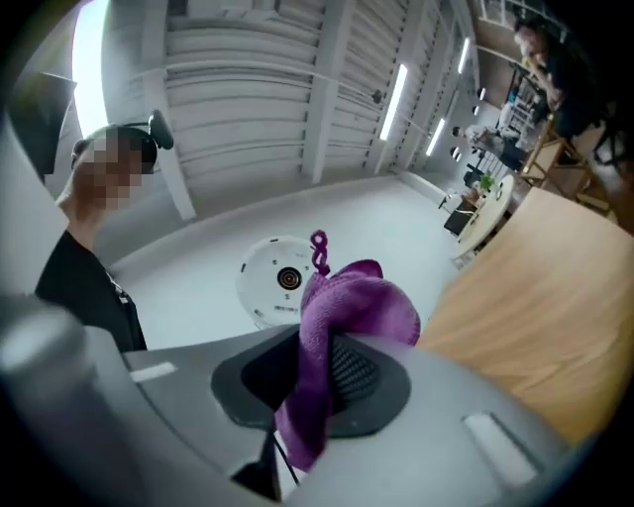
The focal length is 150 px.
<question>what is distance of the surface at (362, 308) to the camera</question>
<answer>94 mm</answer>
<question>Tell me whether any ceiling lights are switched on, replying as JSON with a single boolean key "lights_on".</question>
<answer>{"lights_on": true}</answer>
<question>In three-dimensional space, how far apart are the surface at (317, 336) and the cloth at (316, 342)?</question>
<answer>4 mm</answer>
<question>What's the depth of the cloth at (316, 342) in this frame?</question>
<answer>84 mm</answer>
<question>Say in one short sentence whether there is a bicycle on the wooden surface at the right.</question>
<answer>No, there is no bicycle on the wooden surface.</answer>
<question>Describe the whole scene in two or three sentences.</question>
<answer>A fisheye view shows a purple cloth with a loop at one end, at the gripper in the foreground of a large white room. A person in a dark top is on the left, and a wooden surface is on the right. Other people and furniture are in the background, under a beamed ceiling with long bright lights.</answer>
